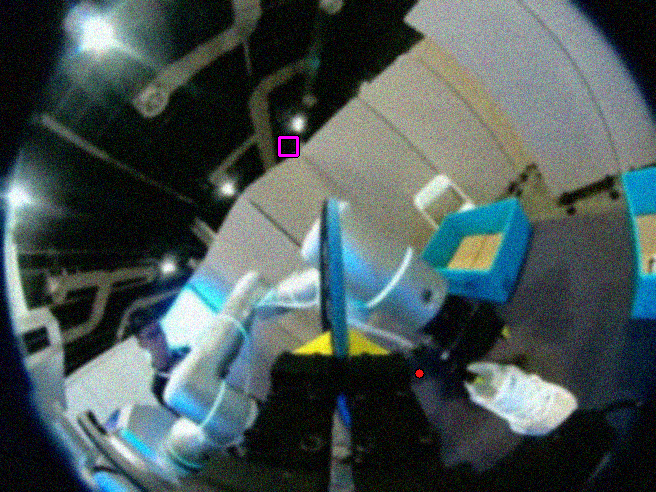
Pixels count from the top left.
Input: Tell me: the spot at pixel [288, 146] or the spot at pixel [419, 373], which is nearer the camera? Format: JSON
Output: {"value": "spot at pixel [419, 373]"}
